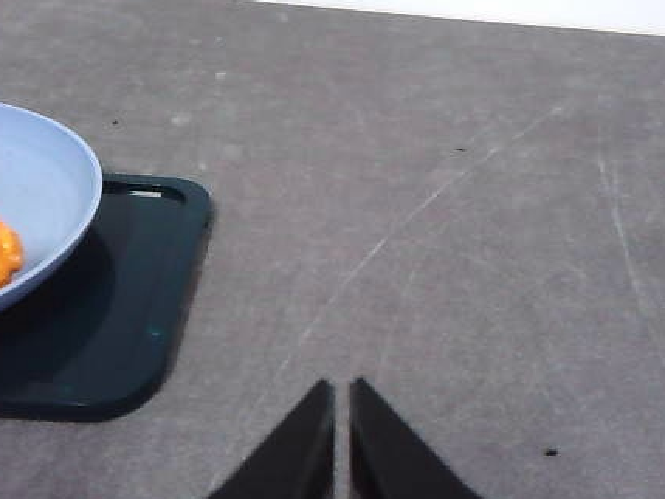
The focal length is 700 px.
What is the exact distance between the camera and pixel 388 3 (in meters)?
0.71

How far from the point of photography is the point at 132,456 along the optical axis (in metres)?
0.25

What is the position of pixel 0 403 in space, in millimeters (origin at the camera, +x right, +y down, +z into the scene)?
(-120, 56, 256)

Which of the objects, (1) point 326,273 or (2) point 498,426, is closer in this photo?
(2) point 498,426

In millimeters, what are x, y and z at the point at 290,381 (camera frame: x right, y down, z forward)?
(-17, 54, 284)

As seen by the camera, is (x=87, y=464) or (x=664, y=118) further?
(x=664, y=118)

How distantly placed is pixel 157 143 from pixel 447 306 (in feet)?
0.72

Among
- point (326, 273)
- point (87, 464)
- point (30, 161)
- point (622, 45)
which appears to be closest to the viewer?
point (87, 464)

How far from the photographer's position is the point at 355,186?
1.377 ft

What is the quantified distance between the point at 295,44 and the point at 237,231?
298 millimetres

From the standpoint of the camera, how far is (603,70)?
63.5cm

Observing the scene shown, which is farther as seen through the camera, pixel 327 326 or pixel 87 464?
pixel 327 326

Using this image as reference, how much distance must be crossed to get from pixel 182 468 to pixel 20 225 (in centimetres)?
16.0

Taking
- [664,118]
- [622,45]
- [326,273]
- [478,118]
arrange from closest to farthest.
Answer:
1. [326,273]
2. [478,118]
3. [664,118]
4. [622,45]

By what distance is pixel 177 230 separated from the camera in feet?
1.16

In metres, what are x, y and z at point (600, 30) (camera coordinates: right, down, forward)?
(0.281, -0.230, 0.727)

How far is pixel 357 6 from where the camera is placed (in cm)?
71.3

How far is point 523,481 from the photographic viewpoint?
0.839 ft

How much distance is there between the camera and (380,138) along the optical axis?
475 mm

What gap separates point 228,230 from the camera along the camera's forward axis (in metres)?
0.37

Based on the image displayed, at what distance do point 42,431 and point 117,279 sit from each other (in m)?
0.09

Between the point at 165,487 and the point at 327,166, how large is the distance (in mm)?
244

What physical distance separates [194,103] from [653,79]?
0.41 m
